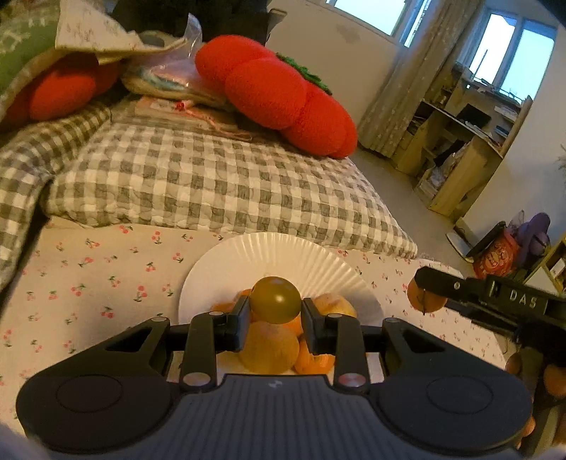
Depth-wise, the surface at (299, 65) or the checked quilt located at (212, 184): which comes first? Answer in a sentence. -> Weighing the surface at (299, 65) against the checked quilt located at (212, 184) for camera distance, the nearer is the checked quilt located at (212, 184).
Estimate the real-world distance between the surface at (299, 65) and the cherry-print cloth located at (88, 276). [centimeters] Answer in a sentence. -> The actual distance between the surface at (299, 65) and the cherry-print cloth located at (88, 276) is close to 49.7cm.
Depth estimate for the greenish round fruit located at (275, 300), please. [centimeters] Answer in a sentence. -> Relative to the camera, the greenish round fruit located at (275, 300) sits at a depth of 14.4cm.
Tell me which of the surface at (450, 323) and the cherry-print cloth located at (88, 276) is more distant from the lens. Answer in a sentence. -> Comparing how far the surface at (450, 323) and the cherry-print cloth located at (88, 276) are from the camera, the farther is the surface at (450, 323).
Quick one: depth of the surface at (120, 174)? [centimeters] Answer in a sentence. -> The distance from the camera to the surface at (120, 174) comes out to 26.4cm.
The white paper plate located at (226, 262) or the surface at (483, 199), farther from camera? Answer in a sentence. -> Seen from the camera, of the white paper plate located at (226, 262) and the surface at (483, 199) the further one is the surface at (483, 199).
